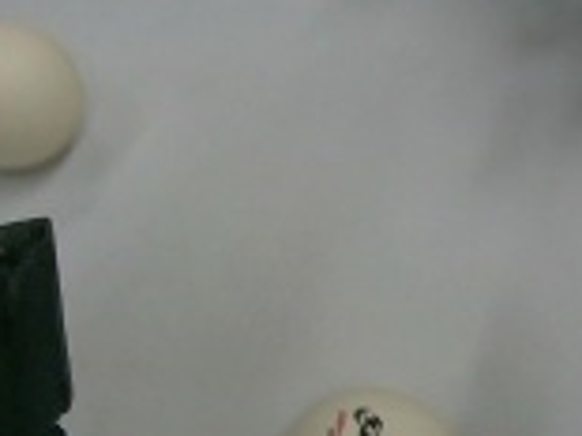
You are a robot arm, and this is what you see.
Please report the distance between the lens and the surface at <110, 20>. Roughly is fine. Approx. 28 centimetres.
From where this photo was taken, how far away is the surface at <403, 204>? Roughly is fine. Approx. 23 centimetres.
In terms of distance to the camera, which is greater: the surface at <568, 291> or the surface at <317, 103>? The surface at <317, 103>.
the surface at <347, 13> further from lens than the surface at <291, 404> Yes.
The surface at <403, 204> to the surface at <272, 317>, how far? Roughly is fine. Approx. 5 centimetres.
